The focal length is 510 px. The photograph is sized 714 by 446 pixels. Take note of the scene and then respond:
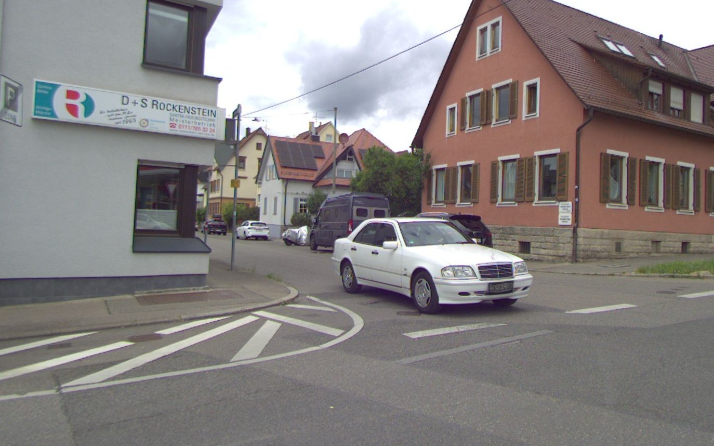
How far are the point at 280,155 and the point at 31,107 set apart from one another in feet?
122

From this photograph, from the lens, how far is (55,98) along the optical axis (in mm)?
8352

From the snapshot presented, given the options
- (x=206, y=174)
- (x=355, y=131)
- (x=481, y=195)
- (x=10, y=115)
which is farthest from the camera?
(x=355, y=131)

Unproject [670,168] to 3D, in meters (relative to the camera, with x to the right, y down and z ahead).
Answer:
(11.29, -1.91, 18.25)

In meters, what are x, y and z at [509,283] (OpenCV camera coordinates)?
(2.27, 0.86, 7.63)

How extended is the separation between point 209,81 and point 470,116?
14.3 metres

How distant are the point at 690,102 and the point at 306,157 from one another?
3206cm

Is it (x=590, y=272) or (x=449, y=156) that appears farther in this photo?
(x=449, y=156)

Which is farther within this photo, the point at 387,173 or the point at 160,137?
the point at 387,173

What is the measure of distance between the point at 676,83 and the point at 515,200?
7399 millimetres

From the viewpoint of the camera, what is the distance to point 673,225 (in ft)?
60.3

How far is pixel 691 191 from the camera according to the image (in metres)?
19.0

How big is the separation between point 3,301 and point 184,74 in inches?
185

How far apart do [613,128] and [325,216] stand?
12.8m

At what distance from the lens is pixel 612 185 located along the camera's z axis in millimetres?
16960

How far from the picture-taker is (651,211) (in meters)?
17.7

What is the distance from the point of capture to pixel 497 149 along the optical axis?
1897 centimetres

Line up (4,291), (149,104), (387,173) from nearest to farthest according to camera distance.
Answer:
(4,291)
(149,104)
(387,173)

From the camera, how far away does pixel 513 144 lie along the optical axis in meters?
18.2

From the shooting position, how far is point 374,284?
904cm

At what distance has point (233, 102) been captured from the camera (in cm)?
1329

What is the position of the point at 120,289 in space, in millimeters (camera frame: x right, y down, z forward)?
(-4168, 1125, 9140)
